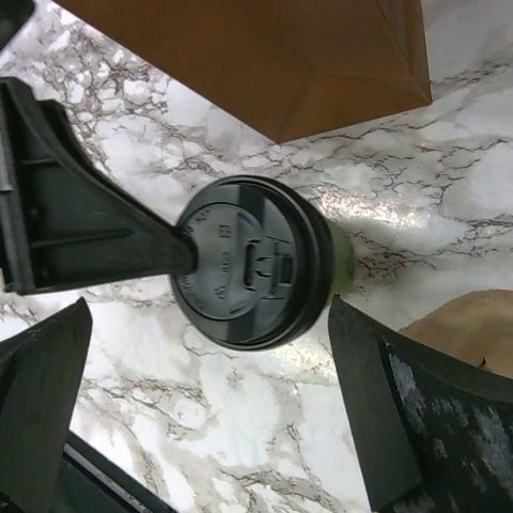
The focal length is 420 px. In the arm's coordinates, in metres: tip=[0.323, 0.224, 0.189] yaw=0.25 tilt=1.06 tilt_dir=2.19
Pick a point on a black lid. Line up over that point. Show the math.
Black lid: at (257, 291)
Going straight down, the gripper lands at: (270, 308)
Offset right in the image: about -0.007 m
Offset up in the image: about 0.007 m
Image right, in the arm's axes = (cos(yaw), sin(yaw)) = (cos(0.25), sin(0.25)) = (0.969, 0.247)
Image up, in the arm's axes = (-sin(yaw), cos(yaw)) = (-0.247, 0.969)
Move = offset right * image right + offset up * image up = -0.007 * (0.969, 0.247) + 0.007 * (-0.247, 0.969) = (-0.009, 0.005) m
Target = tip + move = (0.323, 0.224) + (-0.009, 0.005) = (0.314, 0.229) m
Distance to move = sqrt((-0.009)^2 + 0.005^2) = 0.010 m
Lined up before the move (within 0.02 m)? 0.010 < 0.02, so yes
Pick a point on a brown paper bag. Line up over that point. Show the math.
Brown paper bag: at (301, 68)
Going straight down, the gripper lands at: (270, 308)
Offset right in the image: about 0.005 m
Offset up in the image: about 0.126 m
Image right, in the arm's axes = (cos(yaw), sin(yaw)) = (cos(0.25), sin(0.25)) = (0.969, 0.247)
Image up, in the arm's axes = (-sin(yaw), cos(yaw)) = (-0.247, 0.969)
Move = offset right * image right + offset up * image up = 0.005 * (0.969, 0.247) + 0.126 * (-0.247, 0.969) = (-0.026, 0.123) m
Target = tip + move = (0.323, 0.224) + (-0.026, 0.123) = (0.297, 0.347) m
Distance to move = sqrt((-0.026)^2 + 0.123^2) = 0.126 m
Lined up before the move (within 0.02 m)? 0.126 >= 0.02, so no
